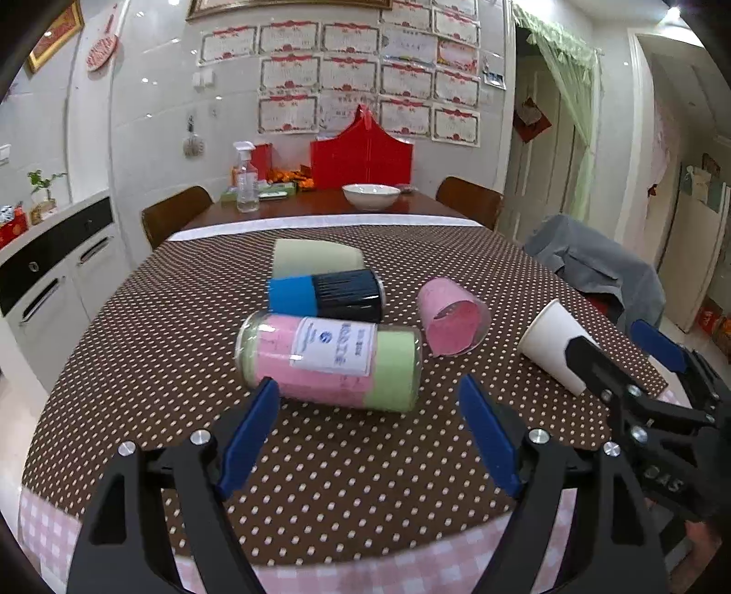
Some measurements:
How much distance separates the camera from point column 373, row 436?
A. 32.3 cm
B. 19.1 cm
B
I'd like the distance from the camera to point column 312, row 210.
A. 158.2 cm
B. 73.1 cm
B
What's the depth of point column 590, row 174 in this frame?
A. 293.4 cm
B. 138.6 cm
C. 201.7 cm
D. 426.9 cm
B
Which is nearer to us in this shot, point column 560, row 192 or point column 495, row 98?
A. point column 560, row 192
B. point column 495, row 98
B
